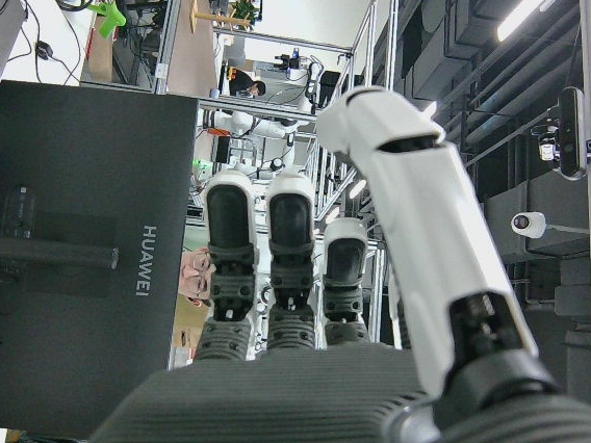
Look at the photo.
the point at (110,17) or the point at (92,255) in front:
point at (92,255)
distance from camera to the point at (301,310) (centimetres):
20.9
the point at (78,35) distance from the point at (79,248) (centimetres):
88.1
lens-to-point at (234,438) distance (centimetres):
11.6
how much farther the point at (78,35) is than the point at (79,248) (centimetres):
63.9
